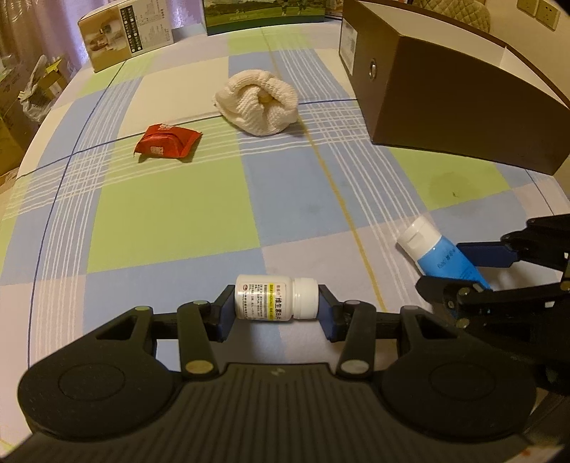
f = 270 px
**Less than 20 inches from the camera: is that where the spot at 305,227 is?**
Yes.

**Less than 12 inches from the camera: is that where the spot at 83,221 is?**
Yes.

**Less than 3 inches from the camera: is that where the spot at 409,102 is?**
No.

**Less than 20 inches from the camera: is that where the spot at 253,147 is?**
Yes.

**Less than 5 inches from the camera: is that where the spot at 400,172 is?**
No.

